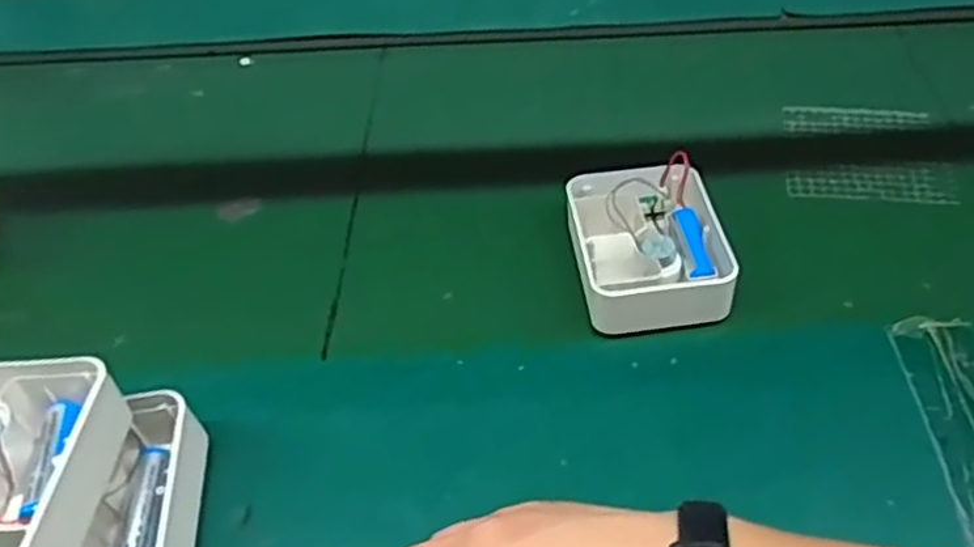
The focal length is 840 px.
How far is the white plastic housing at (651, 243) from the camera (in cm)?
59.8
